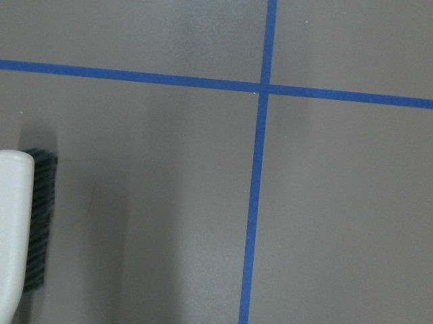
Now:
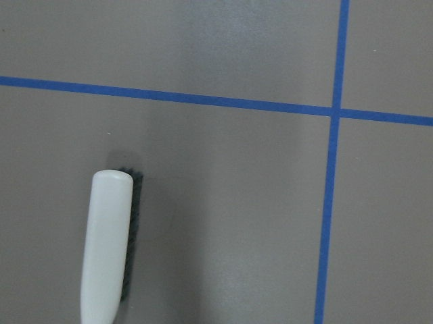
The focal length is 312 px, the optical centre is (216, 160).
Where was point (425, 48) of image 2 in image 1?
[359, 19]
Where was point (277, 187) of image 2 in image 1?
[202, 168]
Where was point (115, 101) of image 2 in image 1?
[27, 77]
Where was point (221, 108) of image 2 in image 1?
[142, 84]
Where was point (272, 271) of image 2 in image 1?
[197, 256]
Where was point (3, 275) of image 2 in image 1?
out of view
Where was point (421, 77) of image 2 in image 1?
[354, 51]
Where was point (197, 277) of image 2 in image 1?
[117, 263]
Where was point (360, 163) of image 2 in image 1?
[290, 142]
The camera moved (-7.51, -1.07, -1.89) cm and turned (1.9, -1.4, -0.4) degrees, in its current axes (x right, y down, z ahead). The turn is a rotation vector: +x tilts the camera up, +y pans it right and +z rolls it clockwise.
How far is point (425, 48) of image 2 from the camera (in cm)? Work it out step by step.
Match in image 1: (359, 19)
Lens distortion: small
Without the rotation = (359, 19) rotated by (-1.9, 1.4, 0.4) degrees = (367, 31)
Disparity in x = 367 - 425 = -58 px
Pixels from centre = 367 - 216 = 151 px
Depth = (focal length * move right - pixels from centre * move ahead) / disparity = (312 * (-7.51) - 151 * (-1.89)) / (-58) = (-2343.12 - (-285.39)) / (-58) = -2057.73 / (-58) = 35.5 cm
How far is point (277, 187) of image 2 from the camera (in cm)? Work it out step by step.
Match in image 1: (202, 168)
Lens distortion: small
Without the rotation = (202, 168) rotated by (-1.9, 1.4, 0.4) degrees = (210, 178)
Disparity in x = 210 - 277 = -67 px
Pixels from centre = 210 - 216 = -6 px
Depth = (focal length * move right - pixels from centre * move ahead) / disparity = (312 * (-7.51) - (-6) * (-1.89)) / (-67) = (-2343.12 - 11.34) / (-67) = -2354.46 / (-67) = 35.1 cm
